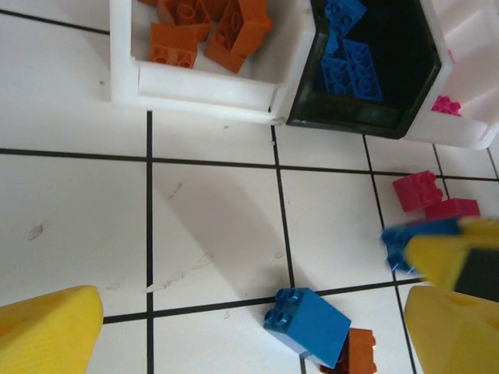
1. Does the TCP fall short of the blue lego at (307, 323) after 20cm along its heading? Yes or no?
No
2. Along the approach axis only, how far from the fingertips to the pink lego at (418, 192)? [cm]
17.9cm
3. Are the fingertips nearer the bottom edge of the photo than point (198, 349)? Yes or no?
No
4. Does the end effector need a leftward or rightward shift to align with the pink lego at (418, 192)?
Right
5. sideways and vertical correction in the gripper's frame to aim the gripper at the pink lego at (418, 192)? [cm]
15.2cm right / 5.4cm down
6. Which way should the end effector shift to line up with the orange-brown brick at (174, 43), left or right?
Left
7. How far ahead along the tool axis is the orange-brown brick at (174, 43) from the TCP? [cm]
16.1cm
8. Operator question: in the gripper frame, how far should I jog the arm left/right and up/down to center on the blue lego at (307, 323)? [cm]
3.4cm right / 8.4cm down
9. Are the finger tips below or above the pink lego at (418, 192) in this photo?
Below
